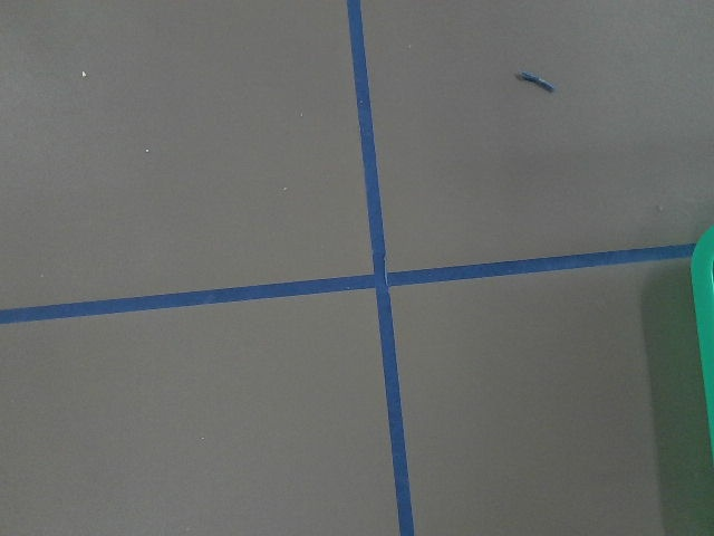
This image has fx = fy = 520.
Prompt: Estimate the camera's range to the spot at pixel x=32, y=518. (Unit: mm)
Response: 368 mm

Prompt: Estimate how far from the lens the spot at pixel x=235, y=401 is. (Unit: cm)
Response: 37.3 cm

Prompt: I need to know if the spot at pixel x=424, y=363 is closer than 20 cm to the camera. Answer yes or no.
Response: no

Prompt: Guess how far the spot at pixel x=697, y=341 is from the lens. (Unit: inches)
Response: 14.7 in

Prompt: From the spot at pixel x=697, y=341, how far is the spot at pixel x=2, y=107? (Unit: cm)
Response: 54.1 cm

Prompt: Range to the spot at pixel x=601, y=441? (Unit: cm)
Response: 37.0 cm

